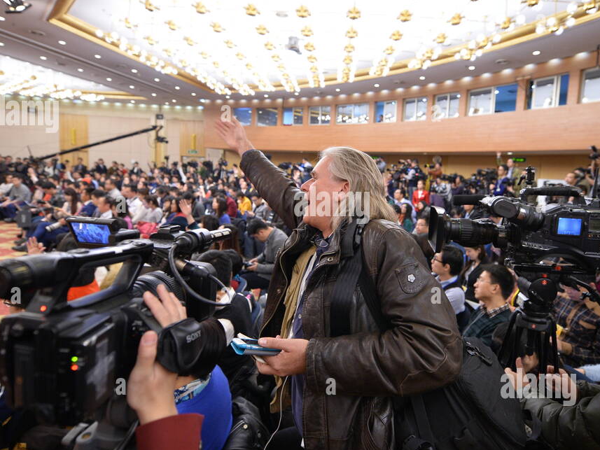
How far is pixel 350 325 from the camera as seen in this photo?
3.52 feet

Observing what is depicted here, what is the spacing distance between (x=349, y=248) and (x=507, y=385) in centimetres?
66

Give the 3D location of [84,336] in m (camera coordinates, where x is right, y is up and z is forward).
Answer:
(-0.31, -0.16, 0.60)

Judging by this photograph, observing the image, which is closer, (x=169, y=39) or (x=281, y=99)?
(x=169, y=39)

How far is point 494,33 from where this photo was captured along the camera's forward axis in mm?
8850

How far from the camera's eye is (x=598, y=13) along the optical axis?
23.5 feet

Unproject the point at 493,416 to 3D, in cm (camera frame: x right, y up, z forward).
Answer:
(55, -54, 105)

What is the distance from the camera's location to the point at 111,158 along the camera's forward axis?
2401 centimetres

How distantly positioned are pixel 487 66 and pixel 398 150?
4896 millimetres

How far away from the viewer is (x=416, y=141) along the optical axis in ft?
48.1

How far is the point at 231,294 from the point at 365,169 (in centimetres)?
87

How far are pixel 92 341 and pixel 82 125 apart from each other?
25536mm

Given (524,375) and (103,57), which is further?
(103,57)

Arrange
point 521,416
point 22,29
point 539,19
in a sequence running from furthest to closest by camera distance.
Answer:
1. point 22,29
2. point 539,19
3. point 521,416

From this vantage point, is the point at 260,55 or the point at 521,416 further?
the point at 260,55

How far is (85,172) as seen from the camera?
16.1 metres

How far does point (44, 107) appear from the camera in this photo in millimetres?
22932

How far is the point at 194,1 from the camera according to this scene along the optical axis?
29.5 feet

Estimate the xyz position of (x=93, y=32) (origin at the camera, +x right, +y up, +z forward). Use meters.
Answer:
(-5.28, 4.95, 10.87)

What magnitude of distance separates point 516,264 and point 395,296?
0.90 m

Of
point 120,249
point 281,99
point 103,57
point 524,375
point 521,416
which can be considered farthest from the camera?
point 281,99

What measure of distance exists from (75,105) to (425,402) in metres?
25.8

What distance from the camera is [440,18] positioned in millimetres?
8682
